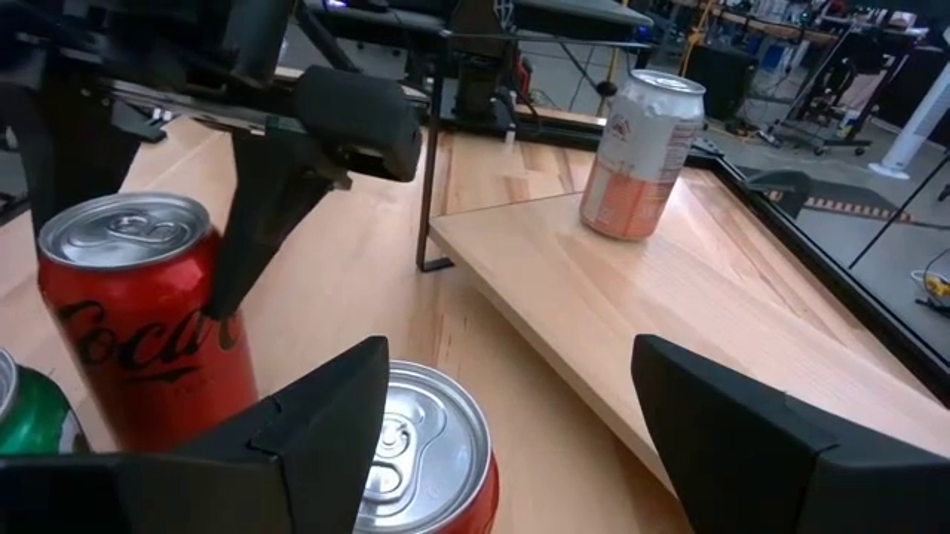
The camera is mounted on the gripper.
### After rotating this photo by 180 degrees, is the plank @ column 670, row 310 to the right or left of the held cola can @ column 149, row 310?
left

### With fake shallow focus locked on the nearest part of the scene, which of the held cola can @ column 149, row 310 or the plank @ column 670, row 310 would look crisper?
the held cola can

### Would you disagree or agree with calling it a mistake to say the plank @ column 670, row 310 is left of the gripper from the camera's view?
agree

